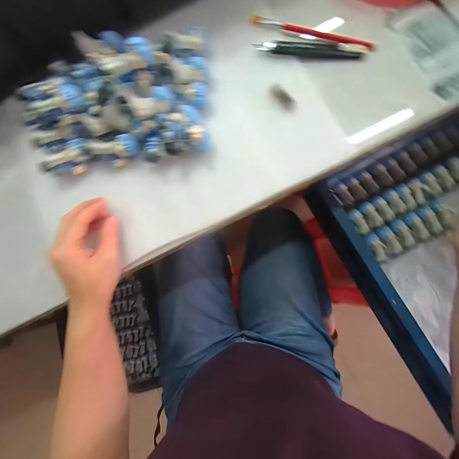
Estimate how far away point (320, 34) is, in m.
0.293
